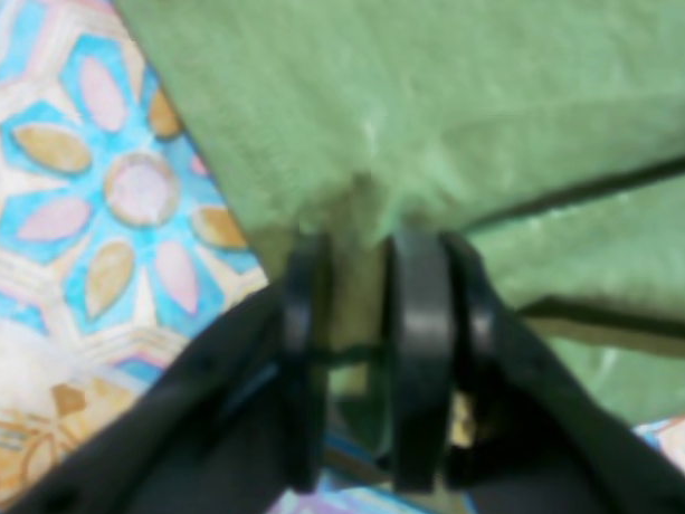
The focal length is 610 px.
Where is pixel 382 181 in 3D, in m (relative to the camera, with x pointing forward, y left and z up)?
(0.136, -0.009, 0.016)

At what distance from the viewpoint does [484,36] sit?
143 mm

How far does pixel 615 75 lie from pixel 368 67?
0.188 ft

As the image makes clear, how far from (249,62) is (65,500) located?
0.370ft

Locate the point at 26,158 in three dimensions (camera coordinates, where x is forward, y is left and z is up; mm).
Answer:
(148, 73, 22)

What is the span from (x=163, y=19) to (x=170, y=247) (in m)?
0.053

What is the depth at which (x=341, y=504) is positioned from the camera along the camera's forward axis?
14.0cm

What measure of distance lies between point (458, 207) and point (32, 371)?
0.104m

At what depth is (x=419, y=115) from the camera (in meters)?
0.141

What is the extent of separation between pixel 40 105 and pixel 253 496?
0.355ft

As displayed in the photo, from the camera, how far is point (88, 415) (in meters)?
0.141

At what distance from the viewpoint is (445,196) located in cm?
13.4

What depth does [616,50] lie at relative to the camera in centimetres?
14.1

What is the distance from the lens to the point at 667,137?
0.137 metres

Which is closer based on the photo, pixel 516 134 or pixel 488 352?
pixel 488 352

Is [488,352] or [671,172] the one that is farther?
[671,172]

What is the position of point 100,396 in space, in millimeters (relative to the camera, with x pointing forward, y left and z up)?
(142, 56, -33)

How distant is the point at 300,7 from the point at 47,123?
2.57 inches

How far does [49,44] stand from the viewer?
151 millimetres

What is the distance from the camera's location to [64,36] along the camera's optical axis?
151 millimetres

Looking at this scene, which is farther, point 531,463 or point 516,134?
point 516,134
